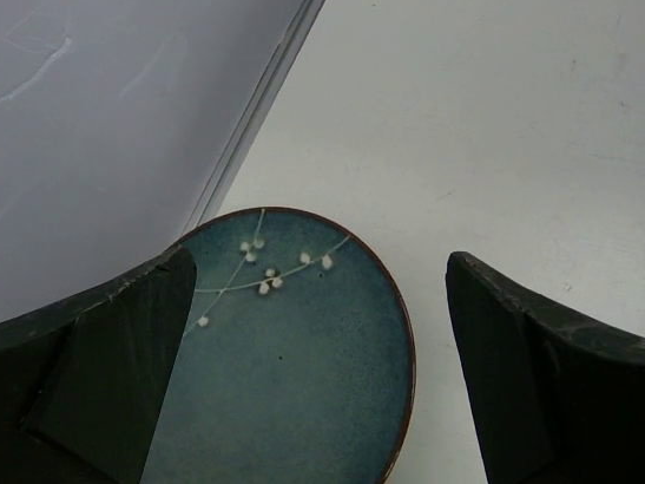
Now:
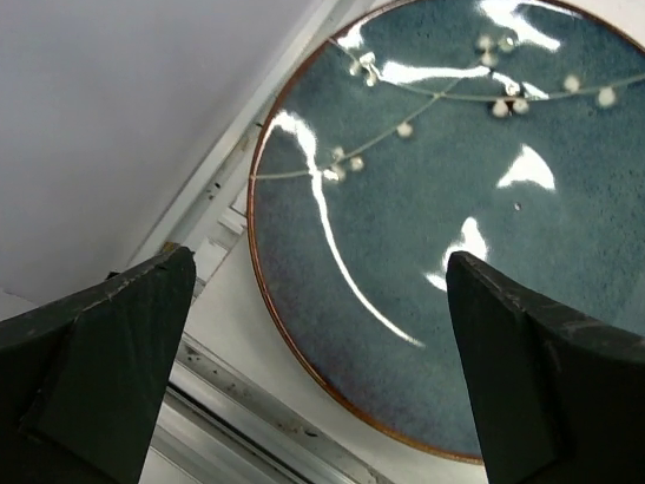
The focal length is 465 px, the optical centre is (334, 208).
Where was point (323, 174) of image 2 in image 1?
hidden
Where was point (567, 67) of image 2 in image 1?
[299, 248]
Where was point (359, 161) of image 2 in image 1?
hidden
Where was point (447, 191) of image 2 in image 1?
[233, 359]
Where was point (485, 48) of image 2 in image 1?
[246, 250]
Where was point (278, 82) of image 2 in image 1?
hidden
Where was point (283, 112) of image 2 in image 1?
hidden
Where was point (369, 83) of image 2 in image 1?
hidden
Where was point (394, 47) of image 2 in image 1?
hidden
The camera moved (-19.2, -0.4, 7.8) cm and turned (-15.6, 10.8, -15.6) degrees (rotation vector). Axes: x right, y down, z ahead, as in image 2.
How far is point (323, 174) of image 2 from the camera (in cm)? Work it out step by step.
Match in image 1: hidden, so can't triangulate
Depth by eye ≈ 21.8 cm
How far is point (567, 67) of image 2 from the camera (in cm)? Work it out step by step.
Match in image 1: (299, 248)
Lens distortion: small
With the camera's turn undone = (299, 248) rotated by (15.6, -10.8, 15.6) degrees = (215, 97)
Shift in x = 215 − 567 = -352 px
Pixels from centre = 215 − 334 = -119 px
Depth = (focal length × move right − pixels from centre × move ahead) / shift = (465 × (-19.2) − (-119) × 7.8) / (-352) = (-8928 − (-928.2)) / (-352) = -7999.8 / (-352) = 22.7 cm
